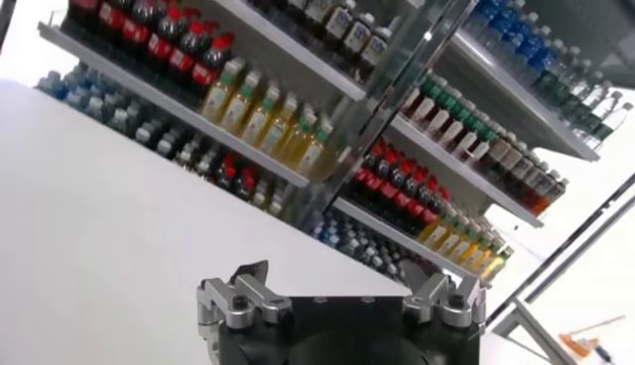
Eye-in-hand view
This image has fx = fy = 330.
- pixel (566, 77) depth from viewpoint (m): 1.2
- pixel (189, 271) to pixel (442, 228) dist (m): 1.2
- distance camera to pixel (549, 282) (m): 2.3
